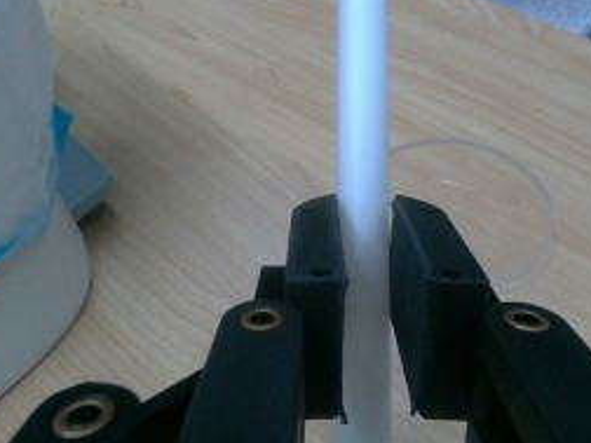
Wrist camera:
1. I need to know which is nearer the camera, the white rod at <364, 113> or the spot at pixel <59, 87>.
The white rod at <364, 113>
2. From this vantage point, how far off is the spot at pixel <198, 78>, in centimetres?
Approx. 38.1 cm
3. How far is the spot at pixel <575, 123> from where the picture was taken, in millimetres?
Approx. 333 mm
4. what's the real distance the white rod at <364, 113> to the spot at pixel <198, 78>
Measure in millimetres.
Approx. 309 mm
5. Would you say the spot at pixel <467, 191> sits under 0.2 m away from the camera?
No
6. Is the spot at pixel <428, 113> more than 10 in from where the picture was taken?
Yes
